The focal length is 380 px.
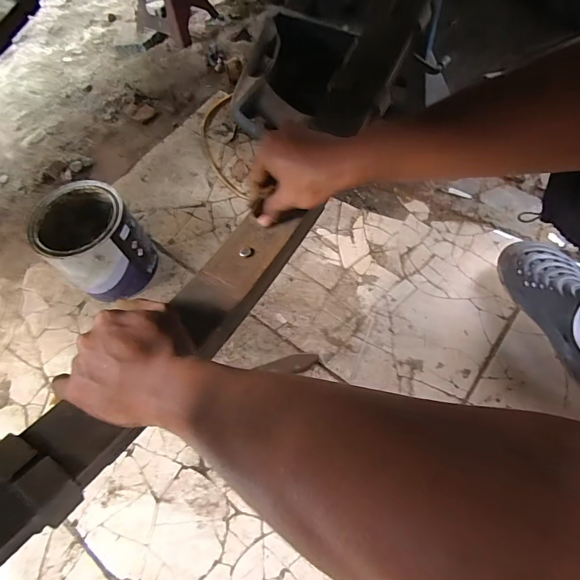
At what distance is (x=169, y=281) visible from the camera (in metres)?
0.70

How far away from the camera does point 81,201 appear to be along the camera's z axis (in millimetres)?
652

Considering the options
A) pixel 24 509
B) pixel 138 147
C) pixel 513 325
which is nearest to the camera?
pixel 24 509

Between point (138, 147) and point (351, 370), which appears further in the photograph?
point (138, 147)

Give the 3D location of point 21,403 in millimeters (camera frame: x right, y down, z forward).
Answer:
(-431, 181, 607)

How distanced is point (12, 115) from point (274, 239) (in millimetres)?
889

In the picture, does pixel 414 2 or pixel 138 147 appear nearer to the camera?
pixel 414 2

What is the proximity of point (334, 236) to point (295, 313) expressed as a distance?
0.17m

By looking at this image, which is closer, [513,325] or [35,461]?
[35,461]

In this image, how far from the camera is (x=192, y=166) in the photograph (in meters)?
0.81

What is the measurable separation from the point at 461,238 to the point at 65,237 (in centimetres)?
71.0

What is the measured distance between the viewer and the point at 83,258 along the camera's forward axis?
0.56 m

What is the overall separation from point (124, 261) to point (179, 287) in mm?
110

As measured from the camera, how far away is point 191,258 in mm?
715

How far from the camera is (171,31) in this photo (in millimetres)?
988

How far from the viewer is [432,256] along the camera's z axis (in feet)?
2.25

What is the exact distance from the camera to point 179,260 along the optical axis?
2.343 ft

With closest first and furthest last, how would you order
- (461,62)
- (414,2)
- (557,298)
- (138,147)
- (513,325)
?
(414,2) → (557,298) → (513,325) → (138,147) → (461,62)

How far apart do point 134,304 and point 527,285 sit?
56.1 centimetres

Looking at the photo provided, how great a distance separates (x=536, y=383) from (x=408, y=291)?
22.9 centimetres

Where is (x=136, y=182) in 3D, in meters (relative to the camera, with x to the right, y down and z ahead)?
(-0.326, -0.228, 0.801)

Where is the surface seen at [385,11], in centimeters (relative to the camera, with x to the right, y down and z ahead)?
(12.5, -36.6, 49.6)

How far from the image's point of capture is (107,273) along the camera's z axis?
60.6 cm
